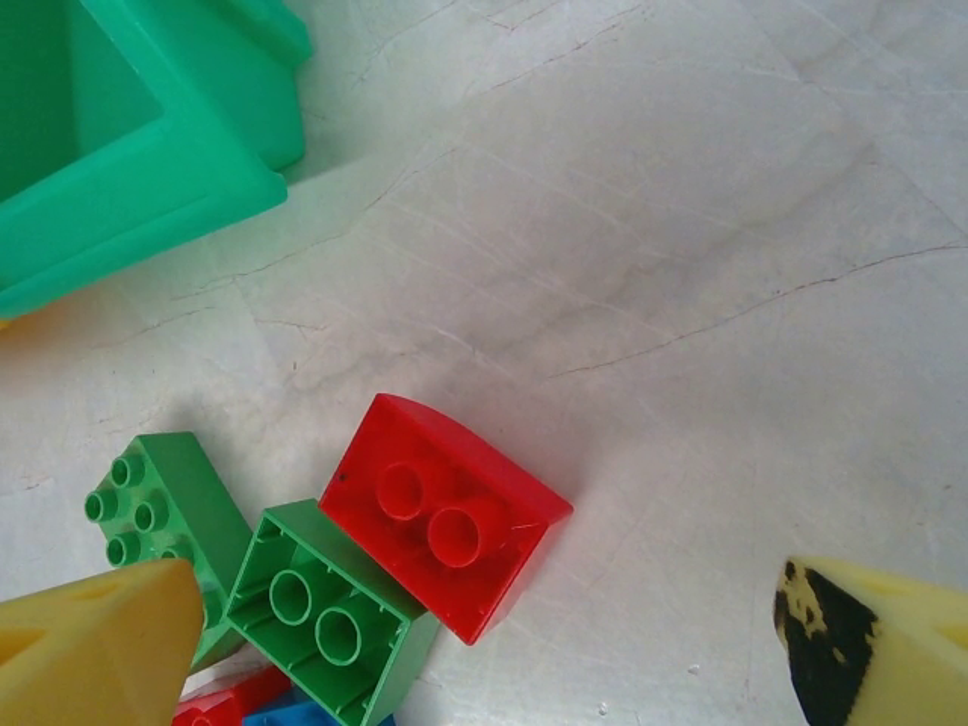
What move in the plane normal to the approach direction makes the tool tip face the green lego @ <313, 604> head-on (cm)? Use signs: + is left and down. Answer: (+4.0, +4.0)
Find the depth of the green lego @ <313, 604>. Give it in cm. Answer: 14.0
